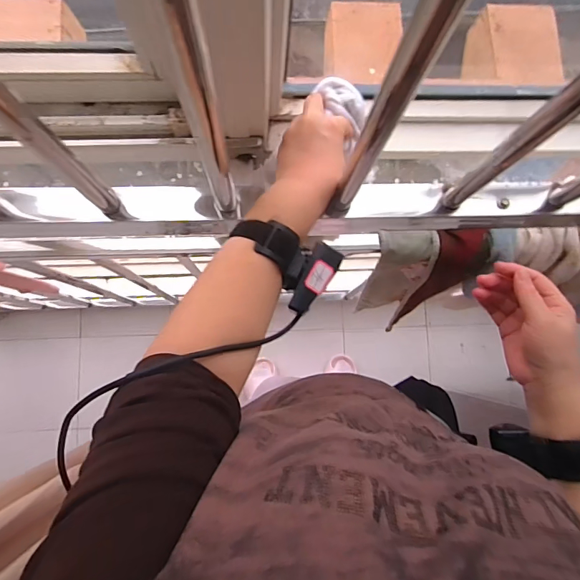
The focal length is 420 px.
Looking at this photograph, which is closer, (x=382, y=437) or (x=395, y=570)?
(x=395, y=570)

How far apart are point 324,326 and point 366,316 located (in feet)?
0.540

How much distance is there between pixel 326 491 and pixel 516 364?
0.306 meters

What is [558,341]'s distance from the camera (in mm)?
400

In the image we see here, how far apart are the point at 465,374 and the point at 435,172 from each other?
2.643 feet

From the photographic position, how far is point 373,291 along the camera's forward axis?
2.687ft

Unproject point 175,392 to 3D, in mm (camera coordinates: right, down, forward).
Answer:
(-76, 68, 276)

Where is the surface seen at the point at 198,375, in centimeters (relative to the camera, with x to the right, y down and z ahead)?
(-6.8, 6.3, 30.8)

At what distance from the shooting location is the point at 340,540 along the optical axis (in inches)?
7.97

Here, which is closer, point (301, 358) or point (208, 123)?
point (208, 123)

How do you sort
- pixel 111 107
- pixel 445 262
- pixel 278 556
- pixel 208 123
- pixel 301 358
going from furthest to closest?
pixel 301 358
pixel 445 262
pixel 111 107
pixel 208 123
pixel 278 556

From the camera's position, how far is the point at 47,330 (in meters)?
1.401

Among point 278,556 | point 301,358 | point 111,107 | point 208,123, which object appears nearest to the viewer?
point 278,556

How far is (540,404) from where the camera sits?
41.1 cm

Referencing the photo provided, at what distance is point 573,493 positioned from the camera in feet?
1.249

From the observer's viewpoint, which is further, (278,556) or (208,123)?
(208,123)

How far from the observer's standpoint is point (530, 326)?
410 mm

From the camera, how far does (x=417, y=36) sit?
0.690 ft

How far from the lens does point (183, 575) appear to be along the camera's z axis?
0.187 m

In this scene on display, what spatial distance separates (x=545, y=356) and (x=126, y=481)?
37.7cm

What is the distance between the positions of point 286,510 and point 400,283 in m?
0.604

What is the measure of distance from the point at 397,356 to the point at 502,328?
1043 mm

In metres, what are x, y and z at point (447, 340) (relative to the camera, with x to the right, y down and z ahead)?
(0.553, 0.177, 1.459)
